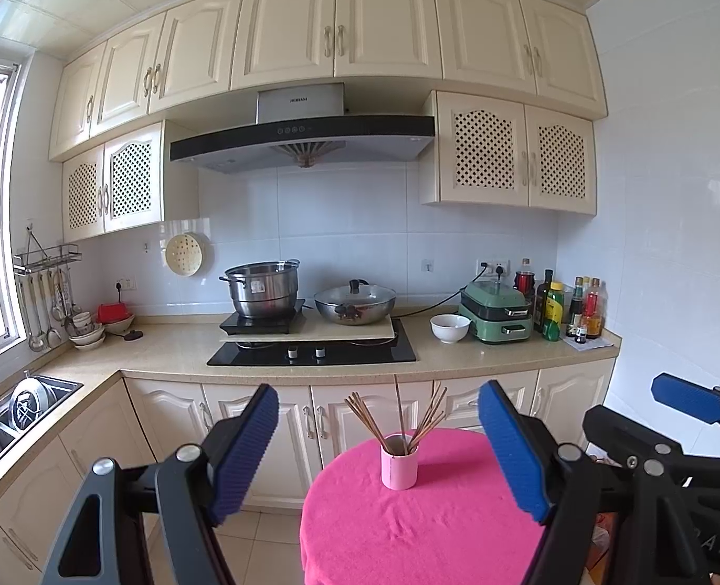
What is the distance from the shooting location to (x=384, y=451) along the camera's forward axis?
615 millimetres

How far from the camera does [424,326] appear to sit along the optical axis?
1.415 m

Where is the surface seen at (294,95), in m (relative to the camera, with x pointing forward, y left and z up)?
(0.987, 0.243, 0.707)

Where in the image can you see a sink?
(2,422)

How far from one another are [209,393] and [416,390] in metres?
0.733

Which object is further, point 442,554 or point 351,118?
point 351,118

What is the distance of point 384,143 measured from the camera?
105.1 cm

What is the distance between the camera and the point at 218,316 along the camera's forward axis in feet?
5.120

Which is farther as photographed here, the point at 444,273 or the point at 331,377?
the point at 444,273

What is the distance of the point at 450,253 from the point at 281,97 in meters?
1.037

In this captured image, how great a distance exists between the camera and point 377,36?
2.877 feet

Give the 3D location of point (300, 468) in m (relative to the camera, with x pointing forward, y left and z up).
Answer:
(1.121, 0.240, -0.689)

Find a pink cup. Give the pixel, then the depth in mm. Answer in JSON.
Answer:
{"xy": [400, 468], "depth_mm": 604}

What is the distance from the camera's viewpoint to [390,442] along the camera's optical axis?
655mm

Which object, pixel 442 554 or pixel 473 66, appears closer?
pixel 442 554

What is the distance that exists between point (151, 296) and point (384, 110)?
1.538 metres

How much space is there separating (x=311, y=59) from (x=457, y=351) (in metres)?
1.182

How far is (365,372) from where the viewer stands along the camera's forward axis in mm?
1021

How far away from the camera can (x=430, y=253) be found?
1518 mm

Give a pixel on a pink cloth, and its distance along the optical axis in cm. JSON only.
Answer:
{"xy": [426, 534], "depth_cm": 48.7}
